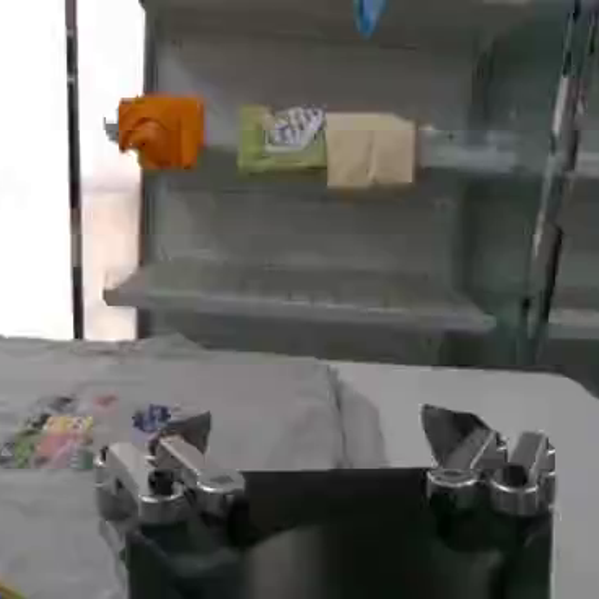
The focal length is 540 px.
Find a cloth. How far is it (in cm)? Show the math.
Position in the image: (158, 119)
Edge pixels: (119, 132), (202, 132)
Size in the image = 202 - 119 = 83 px
Physical size ≈ 17.8 cm
Distance = focal length × physical size / size in the image = 540 × 17.8 / 83 = 115.8 cm
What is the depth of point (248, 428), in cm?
50.6
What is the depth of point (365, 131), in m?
1.149
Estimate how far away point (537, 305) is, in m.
1.122
